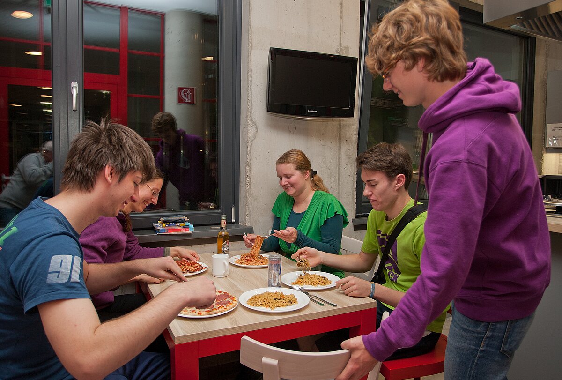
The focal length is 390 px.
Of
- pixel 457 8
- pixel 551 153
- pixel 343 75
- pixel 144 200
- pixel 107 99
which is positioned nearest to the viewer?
pixel 144 200

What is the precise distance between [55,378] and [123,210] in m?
1.21

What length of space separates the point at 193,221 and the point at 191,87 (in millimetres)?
1064

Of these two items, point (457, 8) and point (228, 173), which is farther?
point (457, 8)

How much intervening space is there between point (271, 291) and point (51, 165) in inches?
73.5

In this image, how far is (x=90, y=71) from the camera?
9.11 ft

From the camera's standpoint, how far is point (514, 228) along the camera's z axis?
1.04m

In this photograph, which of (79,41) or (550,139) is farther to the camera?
(550,139)

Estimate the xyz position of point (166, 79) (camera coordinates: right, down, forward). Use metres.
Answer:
(-0.89, -0.85, 3.03)

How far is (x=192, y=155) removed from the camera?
125 inches

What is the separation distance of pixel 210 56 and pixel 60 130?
126cm

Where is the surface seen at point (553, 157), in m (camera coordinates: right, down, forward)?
(3.51, -0.42, 5.06)

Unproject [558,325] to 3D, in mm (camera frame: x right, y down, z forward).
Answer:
(1556, 760, 2201)

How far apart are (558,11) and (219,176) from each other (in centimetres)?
257

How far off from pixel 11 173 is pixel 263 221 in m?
1.80

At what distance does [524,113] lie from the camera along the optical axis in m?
4.98

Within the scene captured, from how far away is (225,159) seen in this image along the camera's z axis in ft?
10.6

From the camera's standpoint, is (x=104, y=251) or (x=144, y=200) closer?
(x=104, y=251)

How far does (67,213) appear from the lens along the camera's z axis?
1.16m

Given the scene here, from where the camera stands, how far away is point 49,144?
8.72 feet

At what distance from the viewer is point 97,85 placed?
2805mm

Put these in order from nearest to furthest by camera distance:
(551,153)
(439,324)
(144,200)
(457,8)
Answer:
(439,324)
(144,200)
(457,8)
(551,153)

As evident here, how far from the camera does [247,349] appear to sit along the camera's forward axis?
115 cm
